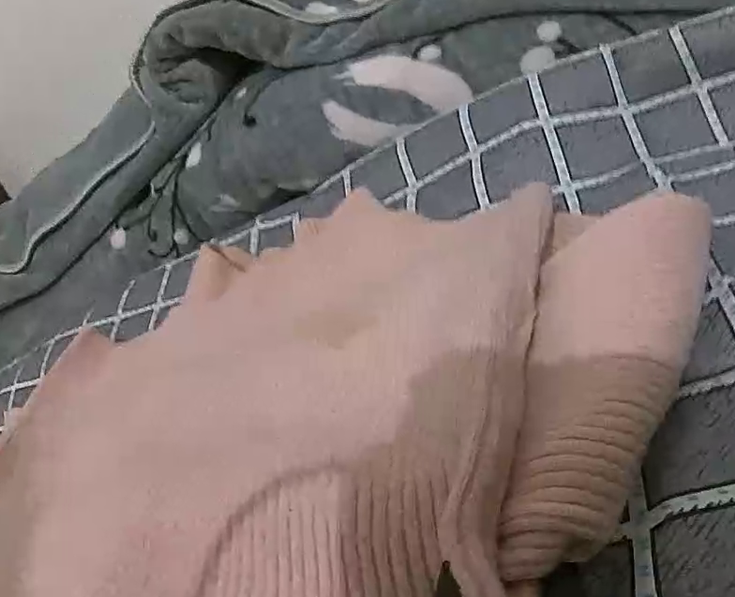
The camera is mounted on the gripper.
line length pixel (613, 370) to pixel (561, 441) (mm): 24
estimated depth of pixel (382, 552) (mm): 119
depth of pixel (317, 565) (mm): 124
